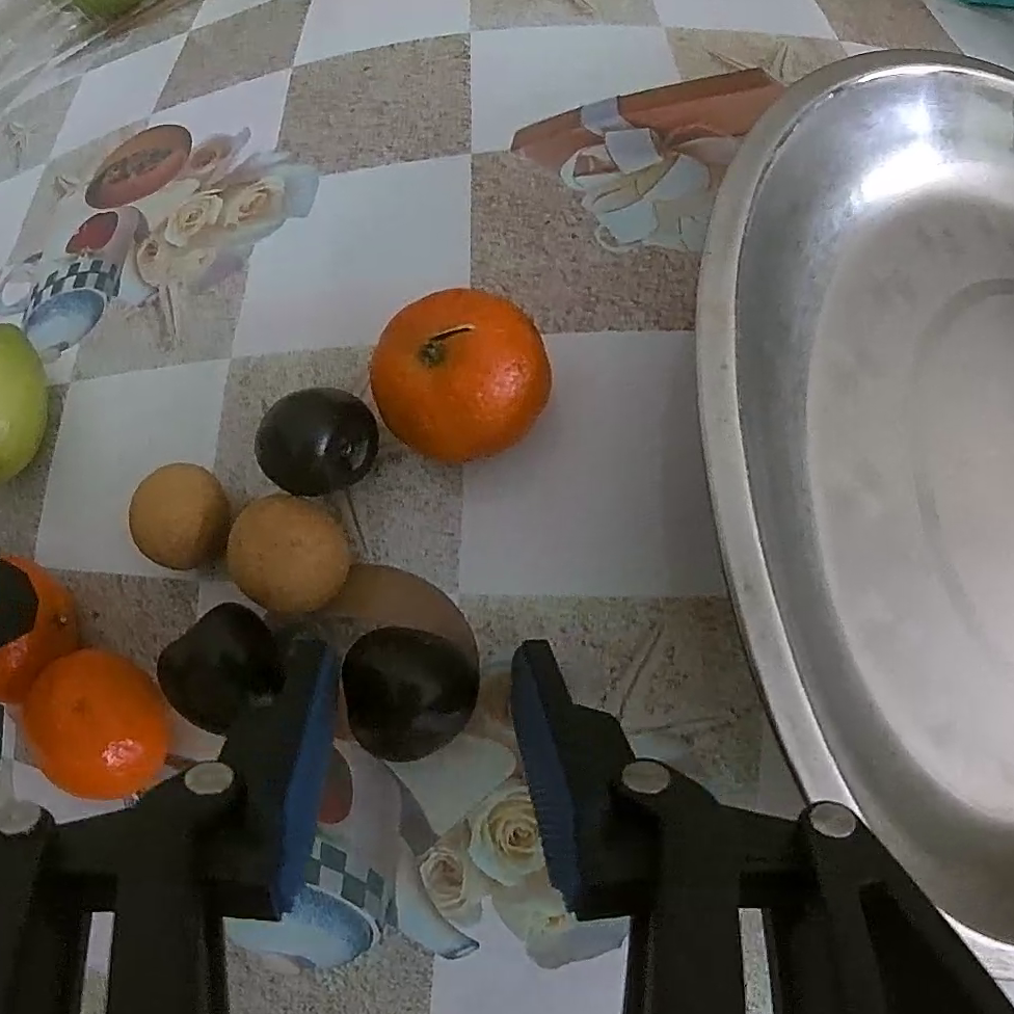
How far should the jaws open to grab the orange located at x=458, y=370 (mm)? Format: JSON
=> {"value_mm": 35}
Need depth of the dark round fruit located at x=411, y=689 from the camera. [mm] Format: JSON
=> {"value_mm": 117}
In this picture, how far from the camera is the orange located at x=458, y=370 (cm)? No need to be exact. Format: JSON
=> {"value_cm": 12}
